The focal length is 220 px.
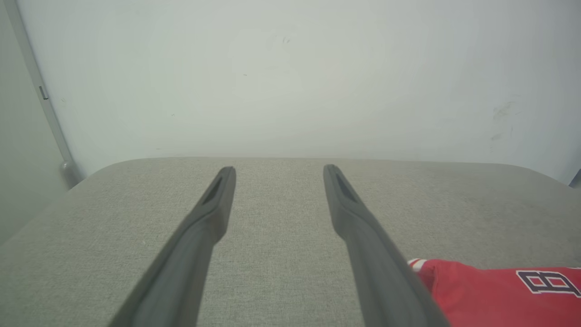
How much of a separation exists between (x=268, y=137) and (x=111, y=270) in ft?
1.650

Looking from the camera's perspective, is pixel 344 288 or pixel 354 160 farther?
pixel 354 160

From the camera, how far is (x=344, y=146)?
71.4 cm

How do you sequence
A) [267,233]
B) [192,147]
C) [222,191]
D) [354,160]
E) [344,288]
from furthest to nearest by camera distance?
[192,147] → [354,160] → [267,233] → [344,288] → [222,191]

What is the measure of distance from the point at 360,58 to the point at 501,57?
445 mm

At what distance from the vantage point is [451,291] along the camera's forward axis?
0.206 metres

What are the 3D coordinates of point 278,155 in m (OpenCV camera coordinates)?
(-0.036, -0.003, 0.709)

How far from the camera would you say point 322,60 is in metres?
0.604

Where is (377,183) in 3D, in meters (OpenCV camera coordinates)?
(0.167, 0.053, 0.424)

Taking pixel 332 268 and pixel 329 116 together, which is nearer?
pixel 332 268

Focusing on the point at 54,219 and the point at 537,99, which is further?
the point at 537,99

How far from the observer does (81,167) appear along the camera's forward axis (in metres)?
0.706

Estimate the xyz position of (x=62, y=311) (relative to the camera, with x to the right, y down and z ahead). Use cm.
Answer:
(-21.6, 14.8, 19.4)

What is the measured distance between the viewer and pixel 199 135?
67.2 cm

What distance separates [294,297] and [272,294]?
2.2 cm

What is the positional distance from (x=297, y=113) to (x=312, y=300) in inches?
20.29

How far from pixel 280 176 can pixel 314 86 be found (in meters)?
0.321

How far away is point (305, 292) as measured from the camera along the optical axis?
8.95 inches

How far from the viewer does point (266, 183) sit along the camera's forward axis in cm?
40.6

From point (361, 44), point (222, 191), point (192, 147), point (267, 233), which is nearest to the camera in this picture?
point (222, 191)

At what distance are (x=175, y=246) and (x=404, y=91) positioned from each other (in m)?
0.735

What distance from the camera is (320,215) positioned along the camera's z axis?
0.332 m

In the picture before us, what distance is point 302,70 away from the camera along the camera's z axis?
2.006 ft
